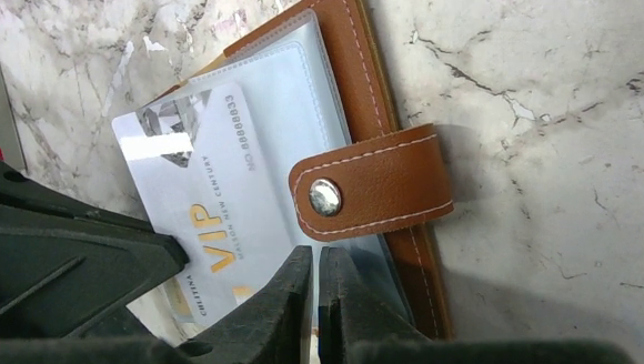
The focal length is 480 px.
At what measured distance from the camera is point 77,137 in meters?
0.308

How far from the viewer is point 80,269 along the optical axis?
181mm

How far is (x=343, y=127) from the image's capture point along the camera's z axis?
0.131 metres

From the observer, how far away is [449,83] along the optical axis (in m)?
0.114

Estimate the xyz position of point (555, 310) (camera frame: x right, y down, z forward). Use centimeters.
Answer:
(5.4, 3.0, 10.7)

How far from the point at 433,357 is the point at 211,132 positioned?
0.134 meters

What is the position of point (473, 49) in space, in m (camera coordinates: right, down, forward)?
(0.034, -0.030, 0.108)

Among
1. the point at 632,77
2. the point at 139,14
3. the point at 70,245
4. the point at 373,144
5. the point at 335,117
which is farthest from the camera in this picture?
the point at 139,14

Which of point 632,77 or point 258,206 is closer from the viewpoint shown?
point 632,77

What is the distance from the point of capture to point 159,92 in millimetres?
219

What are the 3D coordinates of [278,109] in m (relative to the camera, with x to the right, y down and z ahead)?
(-0.013, -0.021, 0.142)

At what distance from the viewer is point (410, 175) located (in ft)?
0.357

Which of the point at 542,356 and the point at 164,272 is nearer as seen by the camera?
the point at 542,356

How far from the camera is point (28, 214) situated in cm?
17.8

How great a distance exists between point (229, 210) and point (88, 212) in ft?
0.202

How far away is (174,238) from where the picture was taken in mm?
181

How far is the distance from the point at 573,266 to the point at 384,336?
52mm

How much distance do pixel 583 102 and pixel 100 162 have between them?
0.268 m

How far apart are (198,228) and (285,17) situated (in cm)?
8.0

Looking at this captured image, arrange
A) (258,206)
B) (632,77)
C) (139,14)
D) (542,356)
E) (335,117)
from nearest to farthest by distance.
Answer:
(542,356) → (632,77) → (335,117) → (258,206) → (139,14)

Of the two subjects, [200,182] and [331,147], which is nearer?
[331,147]

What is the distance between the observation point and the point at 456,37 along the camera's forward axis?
0.110 m

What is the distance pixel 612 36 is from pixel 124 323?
329 mm
